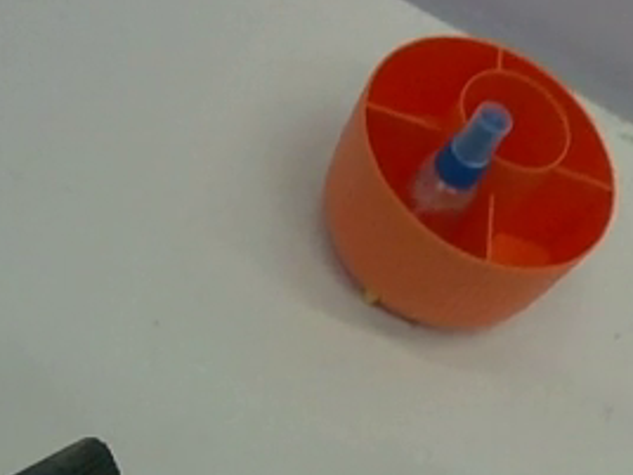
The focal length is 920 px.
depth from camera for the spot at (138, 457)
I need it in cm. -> 44.3 cm
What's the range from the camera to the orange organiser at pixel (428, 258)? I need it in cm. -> 45.5 cm
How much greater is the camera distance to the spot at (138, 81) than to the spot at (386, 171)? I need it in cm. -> 7.8 cm
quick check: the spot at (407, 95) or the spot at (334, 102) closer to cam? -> The spot at (407, 95)
